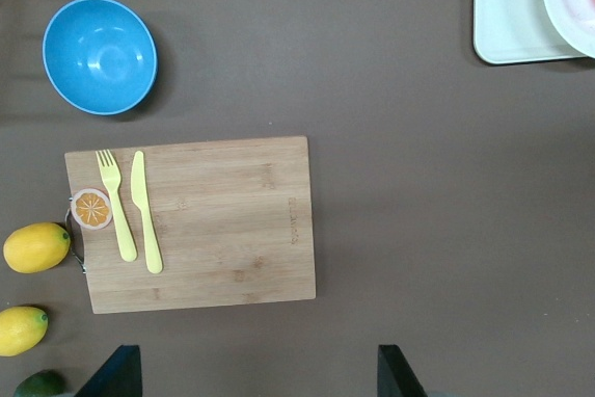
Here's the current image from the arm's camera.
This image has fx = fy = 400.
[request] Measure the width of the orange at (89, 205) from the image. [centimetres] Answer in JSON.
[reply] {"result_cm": 5.5}
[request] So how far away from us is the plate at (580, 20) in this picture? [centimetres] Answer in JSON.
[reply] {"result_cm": 53.6}
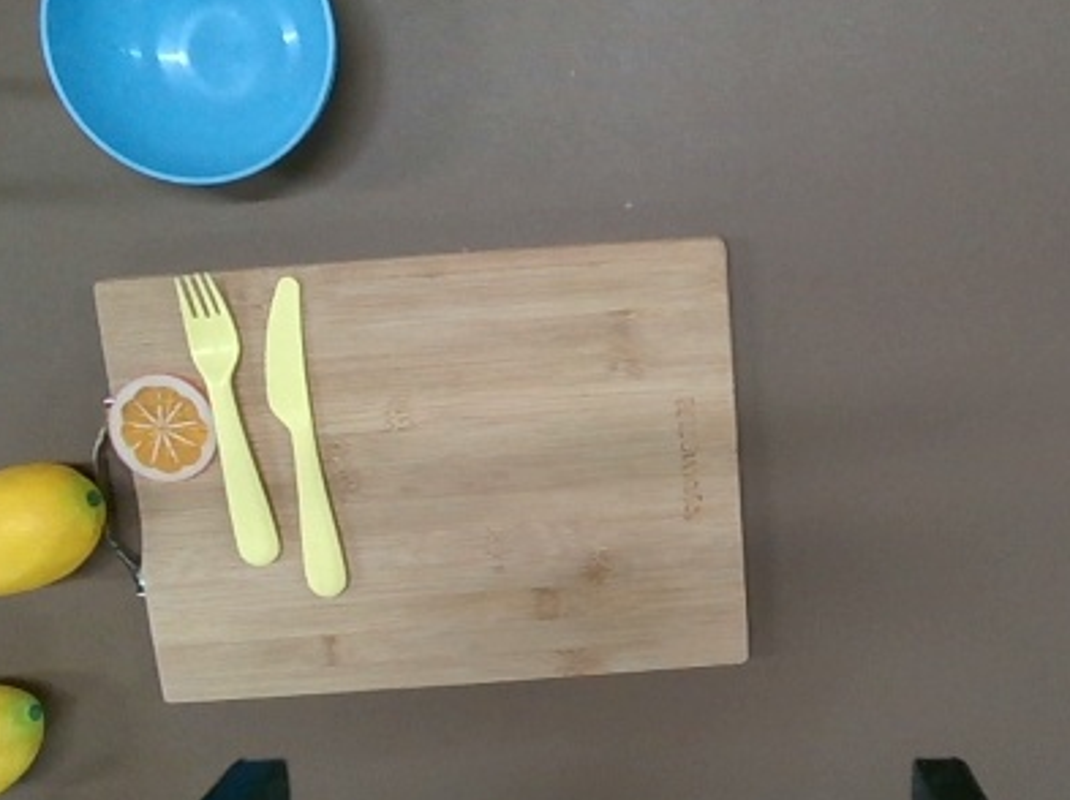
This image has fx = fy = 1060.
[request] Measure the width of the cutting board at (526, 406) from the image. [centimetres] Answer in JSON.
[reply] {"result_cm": 32.3}
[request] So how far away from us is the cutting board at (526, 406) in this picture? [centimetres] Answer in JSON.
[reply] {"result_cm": 56.1}
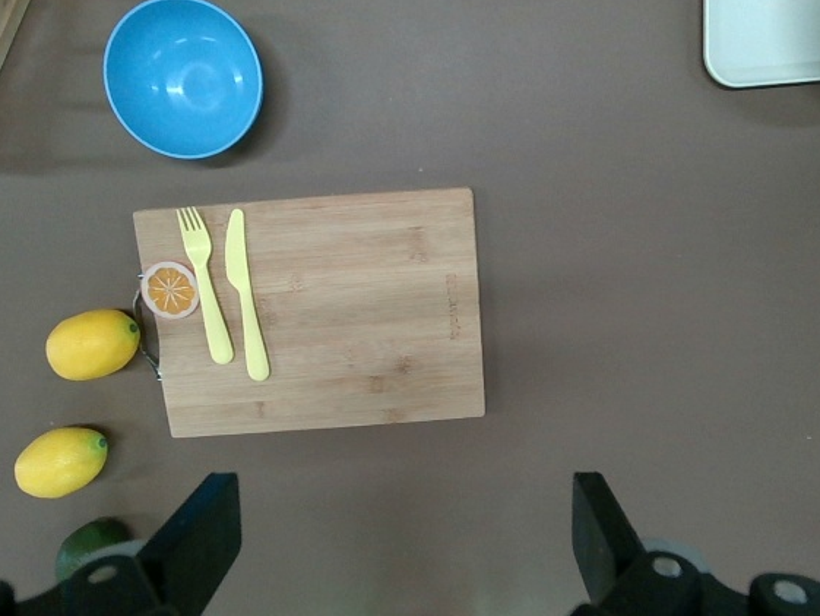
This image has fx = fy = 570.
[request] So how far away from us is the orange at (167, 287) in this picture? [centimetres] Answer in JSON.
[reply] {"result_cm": 55.4}
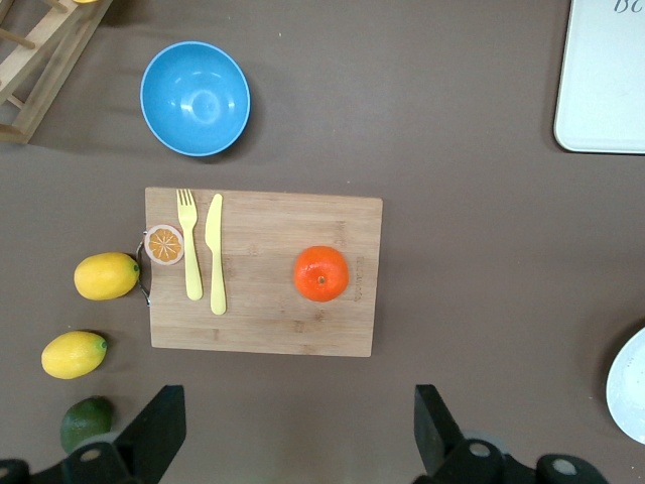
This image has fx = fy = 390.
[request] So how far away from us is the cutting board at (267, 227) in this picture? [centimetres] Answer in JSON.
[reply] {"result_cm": 54.7}
